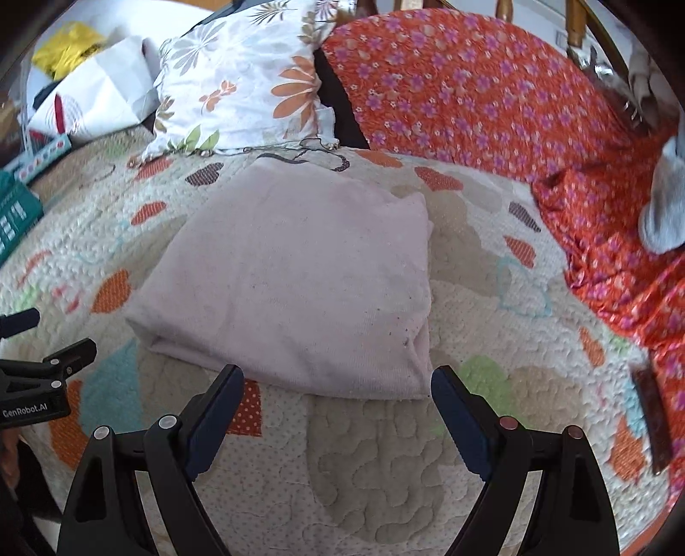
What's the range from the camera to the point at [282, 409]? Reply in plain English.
The z-distance from the camera to the point at [282, 409] is 15.4 cm.
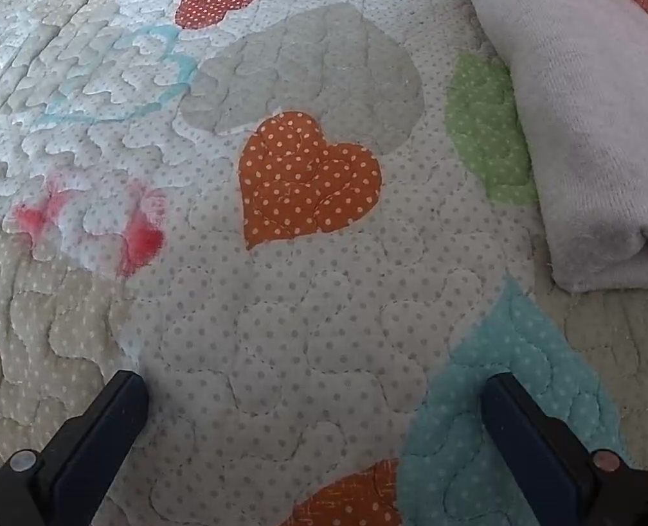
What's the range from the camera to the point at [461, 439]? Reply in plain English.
The z-distance from the camera to the point at [461, 439] is 10.0 cm.
